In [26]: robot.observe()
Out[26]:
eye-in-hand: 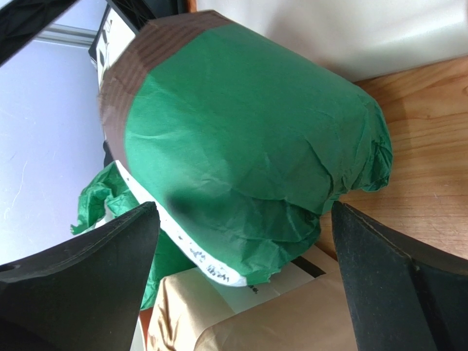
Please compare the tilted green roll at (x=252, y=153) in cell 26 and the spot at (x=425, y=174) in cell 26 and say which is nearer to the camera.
the tilted green roll at (x=252, y=153) in cell 26

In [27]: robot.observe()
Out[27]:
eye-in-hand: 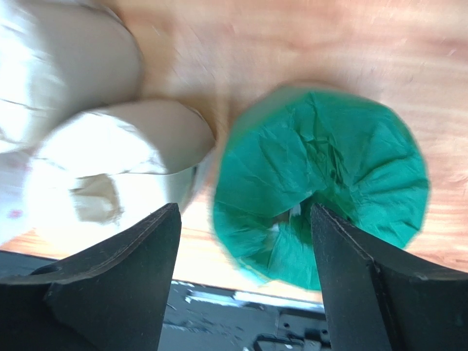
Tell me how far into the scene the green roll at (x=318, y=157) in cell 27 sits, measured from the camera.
approximately 5.9 inches

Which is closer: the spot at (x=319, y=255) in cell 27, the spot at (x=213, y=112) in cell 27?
the spot at (x=319, y=255) in cell 27

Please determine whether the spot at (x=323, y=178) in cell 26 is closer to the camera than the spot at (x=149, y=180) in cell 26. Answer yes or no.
yes

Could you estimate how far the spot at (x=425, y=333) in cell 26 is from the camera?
approximately 2.7 inches

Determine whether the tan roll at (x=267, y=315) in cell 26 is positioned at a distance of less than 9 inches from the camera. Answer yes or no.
yes

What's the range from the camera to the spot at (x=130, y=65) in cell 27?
approximately 10.4 inches

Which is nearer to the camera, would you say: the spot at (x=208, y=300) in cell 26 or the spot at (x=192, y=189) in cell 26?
the spot at (x=192, y=189) in cell 26

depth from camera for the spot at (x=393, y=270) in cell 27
approximately 2.6 inches

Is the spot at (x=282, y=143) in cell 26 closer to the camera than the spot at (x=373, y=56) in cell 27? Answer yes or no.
yes

